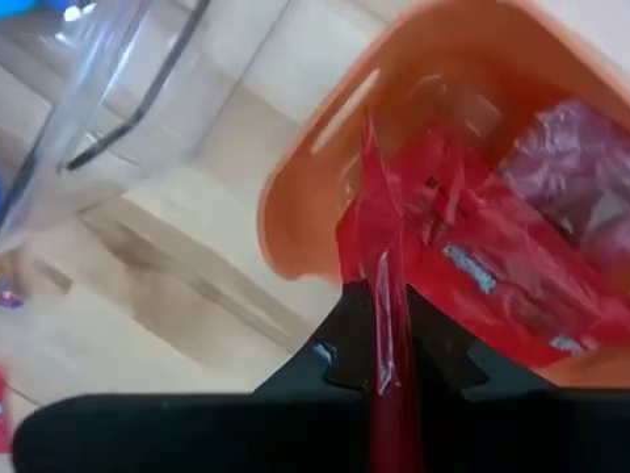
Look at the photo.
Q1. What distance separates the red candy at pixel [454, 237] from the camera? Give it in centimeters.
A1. About 15.6 centimeters.

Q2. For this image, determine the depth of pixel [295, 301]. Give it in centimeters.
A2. Its depth is about 20.6 centimeters.

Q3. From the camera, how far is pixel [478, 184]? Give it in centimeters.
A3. About 14.7 centimeters.

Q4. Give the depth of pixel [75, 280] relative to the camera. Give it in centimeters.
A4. Roughly 23.0 centimeters from the viewpoint.

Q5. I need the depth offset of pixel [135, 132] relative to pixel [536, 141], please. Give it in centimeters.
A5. By about 6.7 centimeters.

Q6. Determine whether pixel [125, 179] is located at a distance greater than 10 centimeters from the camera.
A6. yes

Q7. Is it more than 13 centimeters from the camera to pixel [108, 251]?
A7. yes

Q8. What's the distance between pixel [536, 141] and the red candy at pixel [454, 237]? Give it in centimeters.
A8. They're about 4.3 centimeters apart.

